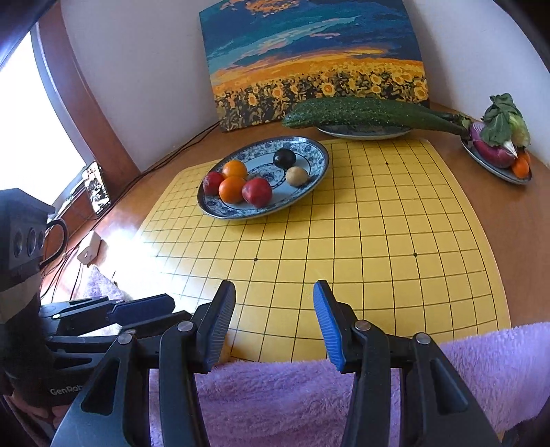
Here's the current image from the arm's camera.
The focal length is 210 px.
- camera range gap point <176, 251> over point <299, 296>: 77 mm
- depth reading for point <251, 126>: 458 mm
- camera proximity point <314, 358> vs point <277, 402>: point <277, 402>
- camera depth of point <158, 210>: 316 mm
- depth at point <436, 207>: 166 mm
